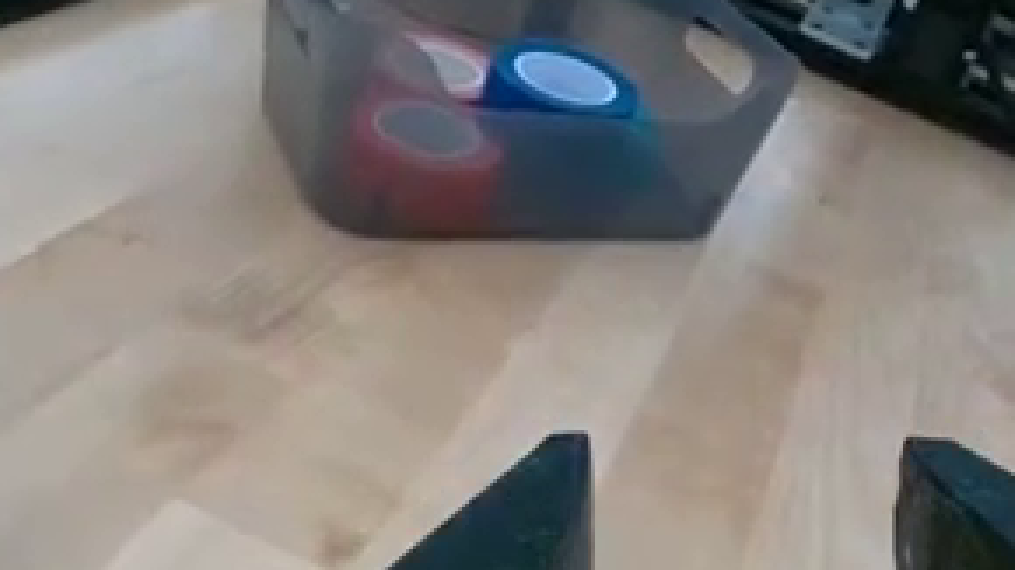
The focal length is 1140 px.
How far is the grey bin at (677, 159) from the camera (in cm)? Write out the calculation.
Real size ≈ 20.2 cm
Edge pixels: (265, 51), (770, 129)
Size in the image = sqrt((770 - 265)^2 + (129 - 51)^2) = 511 px
Distance from the camera = focal length * real size / size in the image = 1140 * 20.2 / 511 = 45.1 cm
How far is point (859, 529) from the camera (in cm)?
36.1
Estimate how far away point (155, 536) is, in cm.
27.4
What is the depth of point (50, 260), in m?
0.34
